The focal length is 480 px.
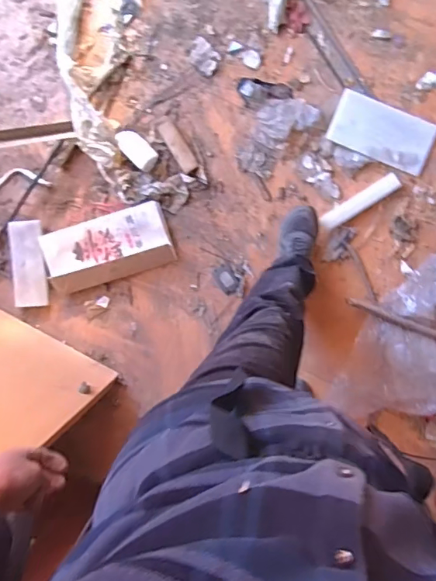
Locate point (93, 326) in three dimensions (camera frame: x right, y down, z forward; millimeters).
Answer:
(-356, 98, 1460)

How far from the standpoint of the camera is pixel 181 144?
135.6cm

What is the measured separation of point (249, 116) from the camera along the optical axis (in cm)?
131.8

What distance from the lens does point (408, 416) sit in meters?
1.303

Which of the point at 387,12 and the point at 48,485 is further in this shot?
the point at 387,12

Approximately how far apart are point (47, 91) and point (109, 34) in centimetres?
24.6

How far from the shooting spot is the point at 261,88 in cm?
128.4

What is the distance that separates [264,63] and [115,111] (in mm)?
445

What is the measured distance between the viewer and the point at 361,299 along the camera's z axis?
128.1 cm

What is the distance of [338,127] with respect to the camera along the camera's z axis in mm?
1250

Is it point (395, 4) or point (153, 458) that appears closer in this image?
point (153, 458)

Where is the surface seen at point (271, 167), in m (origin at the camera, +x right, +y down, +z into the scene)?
(0.152, -0.348, 1.314)

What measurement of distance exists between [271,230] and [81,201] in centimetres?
57.2

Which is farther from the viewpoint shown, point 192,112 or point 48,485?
point 192,112

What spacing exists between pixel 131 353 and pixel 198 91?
2.558ft

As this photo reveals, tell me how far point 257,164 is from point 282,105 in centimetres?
17.4

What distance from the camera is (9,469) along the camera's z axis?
59.7 cm

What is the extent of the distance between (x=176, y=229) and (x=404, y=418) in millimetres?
828

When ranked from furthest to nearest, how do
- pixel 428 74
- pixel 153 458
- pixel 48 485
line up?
pixel 428 74 > pixel 48 485 > pixel 153 458

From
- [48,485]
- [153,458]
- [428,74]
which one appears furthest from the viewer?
[428,74]

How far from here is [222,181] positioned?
1351 millimetres

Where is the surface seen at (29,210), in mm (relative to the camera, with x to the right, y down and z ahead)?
(-540, -239, 1450)

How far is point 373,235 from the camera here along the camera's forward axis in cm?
127.3
